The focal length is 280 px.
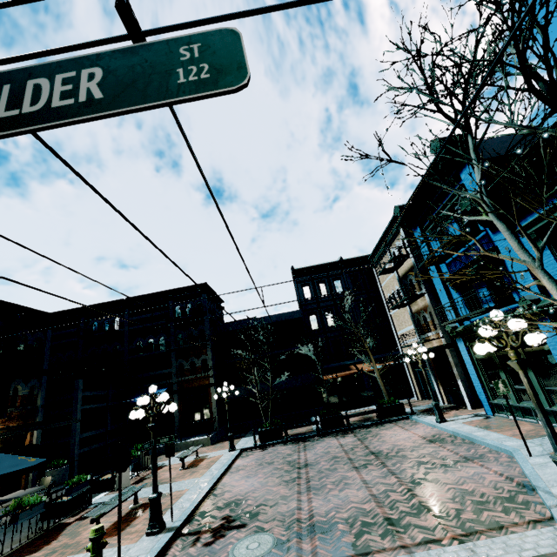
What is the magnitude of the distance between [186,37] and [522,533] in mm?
8215

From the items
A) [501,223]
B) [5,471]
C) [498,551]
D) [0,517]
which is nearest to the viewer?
[498,551]

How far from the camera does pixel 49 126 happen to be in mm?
1338

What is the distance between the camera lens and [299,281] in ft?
92.7

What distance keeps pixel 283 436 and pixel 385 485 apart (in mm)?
10317

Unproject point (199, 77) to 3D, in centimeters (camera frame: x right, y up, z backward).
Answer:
(-39, 99, -137)

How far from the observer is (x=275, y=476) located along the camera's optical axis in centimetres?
1043

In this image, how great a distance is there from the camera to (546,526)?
495cm

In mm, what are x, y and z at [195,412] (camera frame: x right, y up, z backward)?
(-6561, -10546, -21984)

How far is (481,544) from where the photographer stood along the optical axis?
4.82 meters

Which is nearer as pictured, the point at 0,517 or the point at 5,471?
the point at 0,517

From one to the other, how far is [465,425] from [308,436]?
25.8 ft

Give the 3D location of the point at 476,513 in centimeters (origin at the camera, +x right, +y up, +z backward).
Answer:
(408, -485, -574)

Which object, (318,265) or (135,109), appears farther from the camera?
(318,265)

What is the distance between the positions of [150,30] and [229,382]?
25.7 metres

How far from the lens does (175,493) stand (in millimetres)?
10375

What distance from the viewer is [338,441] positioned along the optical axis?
13.7 metres

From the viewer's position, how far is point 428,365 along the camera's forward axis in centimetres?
1809

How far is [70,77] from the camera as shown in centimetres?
144

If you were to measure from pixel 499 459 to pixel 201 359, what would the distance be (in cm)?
1973

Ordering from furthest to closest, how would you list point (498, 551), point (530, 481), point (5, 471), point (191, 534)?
point (5, 471), point (191, 534), point (530, 481), point (498, 551)

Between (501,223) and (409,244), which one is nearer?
(501,223)

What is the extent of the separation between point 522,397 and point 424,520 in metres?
8.34
